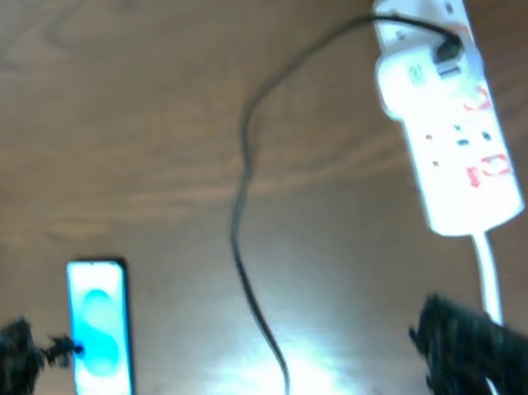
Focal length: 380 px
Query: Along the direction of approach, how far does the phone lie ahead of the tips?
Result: around 25.7 centimetres
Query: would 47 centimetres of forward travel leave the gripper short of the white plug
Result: nope
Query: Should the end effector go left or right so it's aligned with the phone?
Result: left
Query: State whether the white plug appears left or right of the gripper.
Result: right
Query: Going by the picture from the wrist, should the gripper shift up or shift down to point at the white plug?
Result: up
